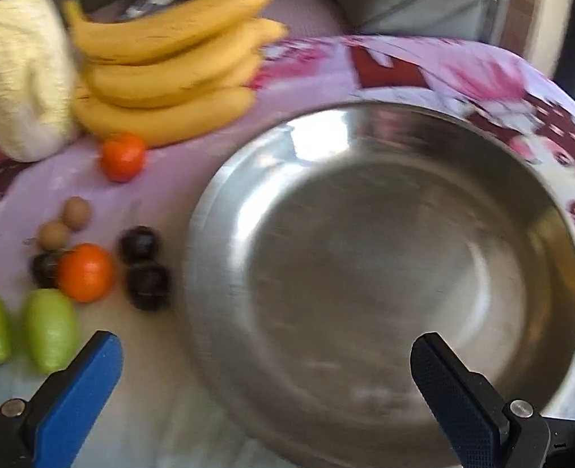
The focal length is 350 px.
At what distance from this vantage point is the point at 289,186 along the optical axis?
0.756ft

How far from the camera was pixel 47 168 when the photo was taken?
0.889 ft

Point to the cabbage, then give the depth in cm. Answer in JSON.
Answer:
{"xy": [22, 104], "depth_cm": 21.6}

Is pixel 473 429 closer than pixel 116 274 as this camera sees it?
Yes

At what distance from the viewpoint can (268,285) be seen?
0.19 m

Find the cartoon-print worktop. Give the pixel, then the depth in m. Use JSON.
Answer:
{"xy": [155, 445], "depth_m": 0.136}

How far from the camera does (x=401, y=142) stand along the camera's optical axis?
0.24 meters

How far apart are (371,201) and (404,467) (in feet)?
0.53

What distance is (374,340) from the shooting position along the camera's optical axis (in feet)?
0.56

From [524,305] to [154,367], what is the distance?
0.21 metres

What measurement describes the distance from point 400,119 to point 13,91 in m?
0.31

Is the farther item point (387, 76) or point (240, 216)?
point (387, 76)

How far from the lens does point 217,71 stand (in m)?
0.26

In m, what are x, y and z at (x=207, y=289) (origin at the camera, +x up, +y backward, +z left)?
(-0.028, -0.171, 0.040)

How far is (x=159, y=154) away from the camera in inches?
10.72

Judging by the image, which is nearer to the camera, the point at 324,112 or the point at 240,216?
the point at 240,216

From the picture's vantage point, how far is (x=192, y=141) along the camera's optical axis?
0.28m

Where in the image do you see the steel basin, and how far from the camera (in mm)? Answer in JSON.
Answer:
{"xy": [392, 286], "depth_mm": 189}

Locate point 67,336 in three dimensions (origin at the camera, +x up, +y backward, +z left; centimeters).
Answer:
(-5.7, -16.0, 12.1)

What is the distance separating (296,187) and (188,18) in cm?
17.0
